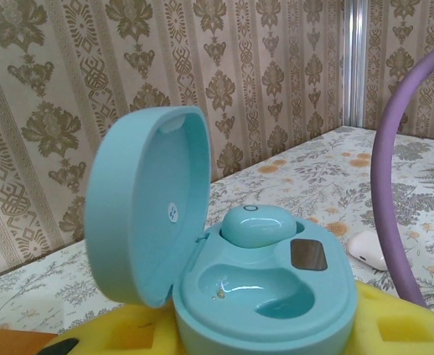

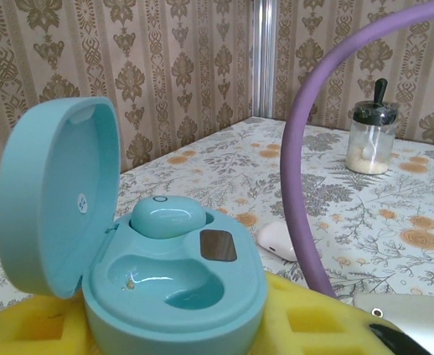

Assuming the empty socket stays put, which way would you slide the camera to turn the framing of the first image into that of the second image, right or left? right
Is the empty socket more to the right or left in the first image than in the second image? right
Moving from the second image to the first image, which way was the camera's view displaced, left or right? left
